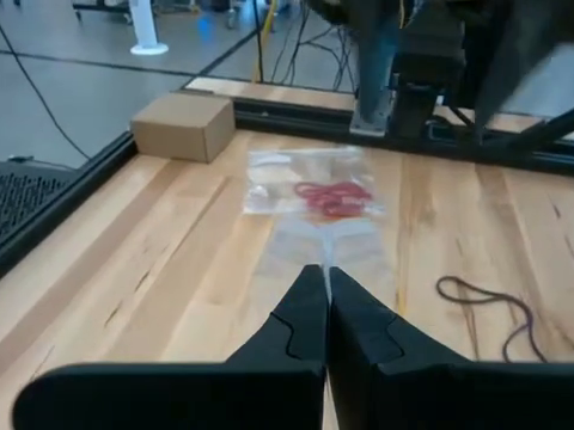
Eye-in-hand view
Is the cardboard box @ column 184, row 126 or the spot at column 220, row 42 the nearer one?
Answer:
the cardboard box @ column 184, row 126
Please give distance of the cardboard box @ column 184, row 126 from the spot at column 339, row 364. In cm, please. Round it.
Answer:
47 centimetres
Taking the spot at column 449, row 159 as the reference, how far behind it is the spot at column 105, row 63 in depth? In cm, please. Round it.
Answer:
250 centimetres
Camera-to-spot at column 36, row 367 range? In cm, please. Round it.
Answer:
29 centimetres
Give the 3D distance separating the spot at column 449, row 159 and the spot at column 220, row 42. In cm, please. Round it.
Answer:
345 centimetres
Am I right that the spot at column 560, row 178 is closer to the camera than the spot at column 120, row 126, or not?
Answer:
yes
